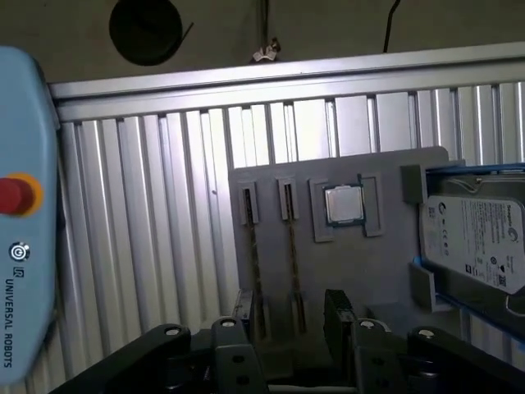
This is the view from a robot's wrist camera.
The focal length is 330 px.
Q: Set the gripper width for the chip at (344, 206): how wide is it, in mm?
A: Probably around 34 mm.
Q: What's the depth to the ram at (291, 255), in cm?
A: It's about 30.5 cm away.
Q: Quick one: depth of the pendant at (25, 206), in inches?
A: I'd estimate 10.4 in.
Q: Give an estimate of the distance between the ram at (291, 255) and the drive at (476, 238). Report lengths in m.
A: The distance is about 0.149 m.
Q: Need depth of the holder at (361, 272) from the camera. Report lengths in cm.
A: Somewhere near 30.7 cm.
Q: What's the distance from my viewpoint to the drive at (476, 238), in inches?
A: About 8.8 in from the camera.
